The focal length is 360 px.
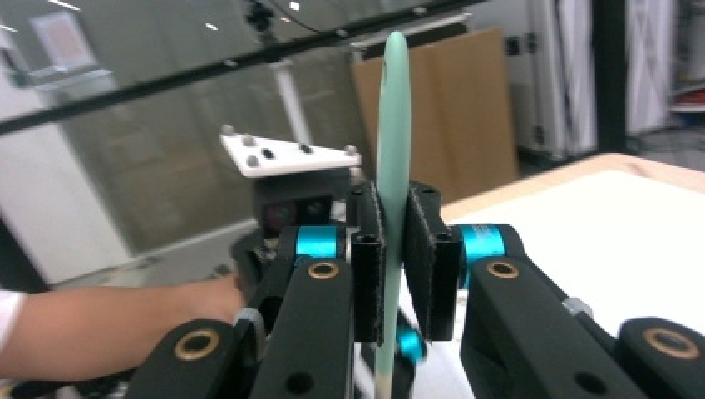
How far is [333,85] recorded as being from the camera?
234.4 cm

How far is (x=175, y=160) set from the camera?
2417mm

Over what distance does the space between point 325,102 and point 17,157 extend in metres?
2.005

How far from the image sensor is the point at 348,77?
7.672 ft

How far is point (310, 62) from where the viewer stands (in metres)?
2.280

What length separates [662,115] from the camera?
2.109 meters

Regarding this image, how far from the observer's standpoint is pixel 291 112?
2.074m

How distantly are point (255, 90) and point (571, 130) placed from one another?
1813 mm

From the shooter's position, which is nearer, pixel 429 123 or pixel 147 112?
pixel 429 123

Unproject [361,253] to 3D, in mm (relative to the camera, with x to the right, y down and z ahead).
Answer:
(2, 12, 77)

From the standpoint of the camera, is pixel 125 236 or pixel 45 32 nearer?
pixel 45 32

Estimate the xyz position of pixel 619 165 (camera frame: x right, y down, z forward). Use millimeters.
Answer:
(441, -56, 591)

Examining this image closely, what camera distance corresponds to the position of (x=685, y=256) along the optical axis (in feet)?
1.146

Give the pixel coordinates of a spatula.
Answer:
[394, 150]

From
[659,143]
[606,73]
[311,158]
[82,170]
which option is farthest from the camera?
[82,170]

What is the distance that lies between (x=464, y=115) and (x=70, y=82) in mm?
2202

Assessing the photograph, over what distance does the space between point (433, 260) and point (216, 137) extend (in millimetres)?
2528

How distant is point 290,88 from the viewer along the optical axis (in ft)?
6.721
